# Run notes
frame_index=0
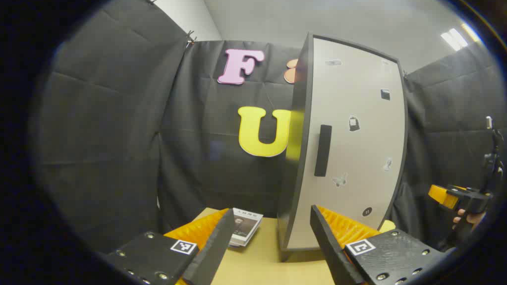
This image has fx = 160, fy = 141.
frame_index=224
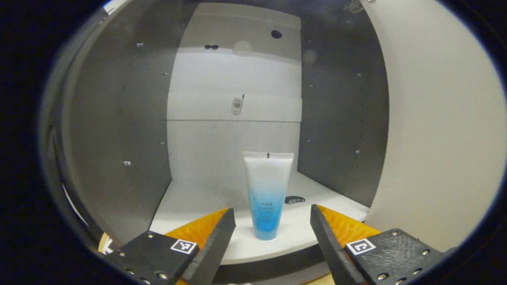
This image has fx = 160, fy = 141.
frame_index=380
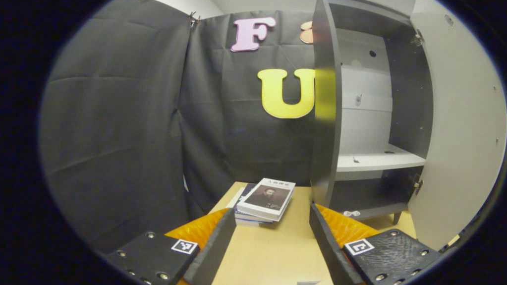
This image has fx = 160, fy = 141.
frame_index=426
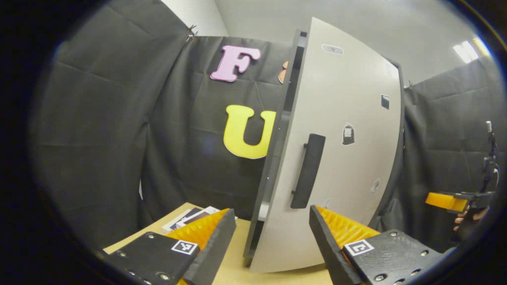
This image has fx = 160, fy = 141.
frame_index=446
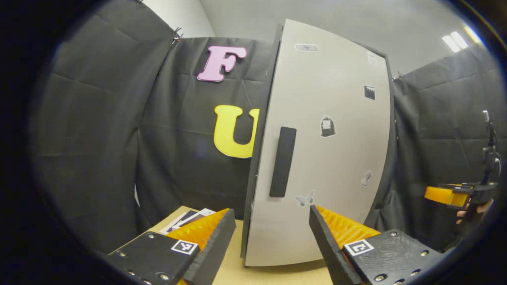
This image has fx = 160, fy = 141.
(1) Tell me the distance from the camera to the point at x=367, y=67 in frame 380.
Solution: 0.232 m
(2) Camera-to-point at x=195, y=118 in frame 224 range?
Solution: 0.383 m
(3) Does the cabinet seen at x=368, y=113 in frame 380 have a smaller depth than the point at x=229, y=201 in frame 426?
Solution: yes
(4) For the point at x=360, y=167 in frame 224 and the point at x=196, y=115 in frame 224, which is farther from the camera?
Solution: the point at x=196, y=115 in frame 224
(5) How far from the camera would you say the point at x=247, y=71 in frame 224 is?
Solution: 0.400 m
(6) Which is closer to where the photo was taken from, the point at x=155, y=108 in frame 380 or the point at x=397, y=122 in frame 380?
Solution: the point at x=397, y=122 in frame 380
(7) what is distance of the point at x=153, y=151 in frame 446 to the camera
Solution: 0.742 m
